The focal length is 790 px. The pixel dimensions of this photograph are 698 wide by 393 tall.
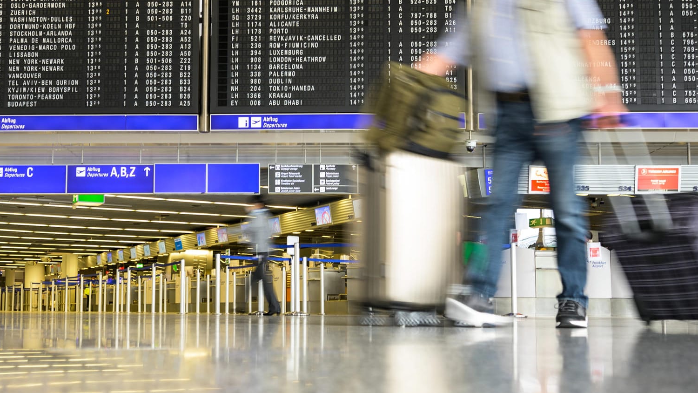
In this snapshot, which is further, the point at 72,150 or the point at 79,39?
the point at 72,150

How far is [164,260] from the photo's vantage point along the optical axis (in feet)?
90.6

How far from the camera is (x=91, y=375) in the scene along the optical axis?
1.05 metres

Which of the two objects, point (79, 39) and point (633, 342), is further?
point (79, 39)

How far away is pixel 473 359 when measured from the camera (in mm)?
1308

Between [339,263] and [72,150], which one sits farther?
[339,263]

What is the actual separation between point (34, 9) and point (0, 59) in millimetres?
699

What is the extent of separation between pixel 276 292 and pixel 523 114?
1191 cm

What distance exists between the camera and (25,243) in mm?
29421

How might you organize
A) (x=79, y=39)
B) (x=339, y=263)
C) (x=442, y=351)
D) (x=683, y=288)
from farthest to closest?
1. (x=339, y=263)
2. (x=79, y=39)
3. (x=683, y=288)
4. (x=442, y=351)

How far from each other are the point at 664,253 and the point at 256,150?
898 cm

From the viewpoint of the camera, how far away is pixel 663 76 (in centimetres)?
900

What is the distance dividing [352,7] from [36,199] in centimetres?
1020

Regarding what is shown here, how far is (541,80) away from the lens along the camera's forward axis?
8.41ft

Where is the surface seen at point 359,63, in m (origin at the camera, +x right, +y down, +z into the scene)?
(0.12, -1.50, 8.88)

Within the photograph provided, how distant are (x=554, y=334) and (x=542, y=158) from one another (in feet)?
2.25

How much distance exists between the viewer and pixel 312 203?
1761 cm

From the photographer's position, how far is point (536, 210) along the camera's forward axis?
13260mm

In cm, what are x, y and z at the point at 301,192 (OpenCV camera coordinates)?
(-63, -6, 1036)

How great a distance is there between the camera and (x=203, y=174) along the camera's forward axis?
10254mm

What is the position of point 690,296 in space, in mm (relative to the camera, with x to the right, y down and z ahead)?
(1117, 327, 2611)

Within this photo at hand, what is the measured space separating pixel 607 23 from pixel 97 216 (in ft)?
47.9

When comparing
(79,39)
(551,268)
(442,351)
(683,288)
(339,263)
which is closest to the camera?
(442,351)
